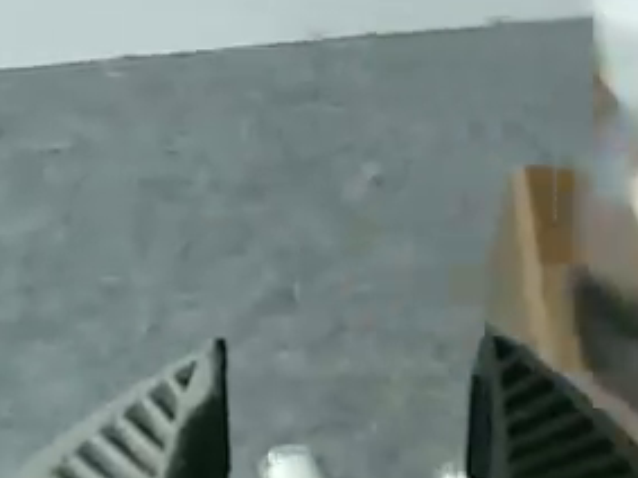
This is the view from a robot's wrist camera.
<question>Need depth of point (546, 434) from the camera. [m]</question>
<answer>0.105</answer>
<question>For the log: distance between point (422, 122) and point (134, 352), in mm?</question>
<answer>196</answer>
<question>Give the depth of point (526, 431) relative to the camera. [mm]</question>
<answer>107</answer>
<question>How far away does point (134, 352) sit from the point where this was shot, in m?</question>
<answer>0.383</answer>
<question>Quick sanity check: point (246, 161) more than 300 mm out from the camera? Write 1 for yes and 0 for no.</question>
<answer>1</answer>
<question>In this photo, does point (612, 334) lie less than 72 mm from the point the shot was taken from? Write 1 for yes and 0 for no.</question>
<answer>0</answer>
